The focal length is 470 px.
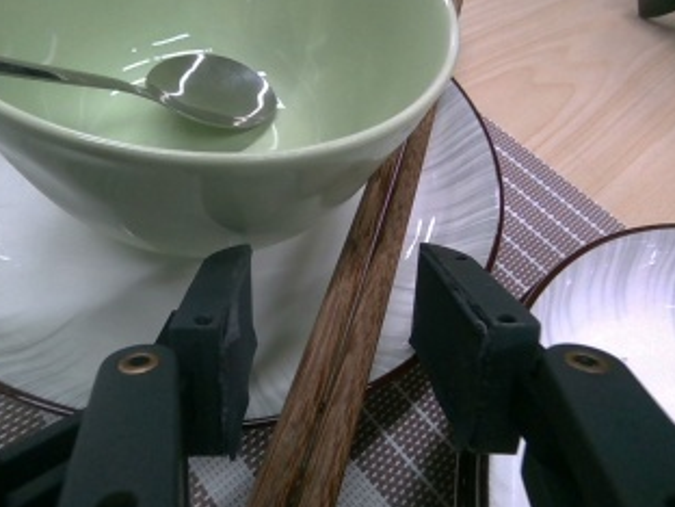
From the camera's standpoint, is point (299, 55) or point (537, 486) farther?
point (299, 55)

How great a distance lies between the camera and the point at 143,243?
4.27 inches

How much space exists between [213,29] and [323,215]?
9.3cm

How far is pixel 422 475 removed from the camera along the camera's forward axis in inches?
5.07

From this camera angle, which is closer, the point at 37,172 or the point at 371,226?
the point at 37,172

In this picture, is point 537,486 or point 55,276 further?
point 55,276

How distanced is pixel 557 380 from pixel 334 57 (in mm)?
128

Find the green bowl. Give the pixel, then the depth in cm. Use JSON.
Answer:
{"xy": [189, 198], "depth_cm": 8.3}

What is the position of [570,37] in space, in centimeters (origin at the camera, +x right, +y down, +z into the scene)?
(13.4, -12.5, 28.5)

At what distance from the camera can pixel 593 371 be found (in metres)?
0.066

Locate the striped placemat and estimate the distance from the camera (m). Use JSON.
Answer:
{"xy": [546, 198], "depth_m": 0.201}

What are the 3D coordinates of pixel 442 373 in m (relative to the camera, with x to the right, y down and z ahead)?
(0.019, 0.022, 0.087)

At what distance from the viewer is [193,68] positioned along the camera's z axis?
0.153 m

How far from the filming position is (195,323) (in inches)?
2.68

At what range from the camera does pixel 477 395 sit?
2.94 inches

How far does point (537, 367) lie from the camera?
0.231 feet

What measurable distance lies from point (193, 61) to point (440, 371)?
129 mm

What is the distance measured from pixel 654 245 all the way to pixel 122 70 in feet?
0.566

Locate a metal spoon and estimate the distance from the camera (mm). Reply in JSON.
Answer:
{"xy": [210, 85], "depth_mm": 154}

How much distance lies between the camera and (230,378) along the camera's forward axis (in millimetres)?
73
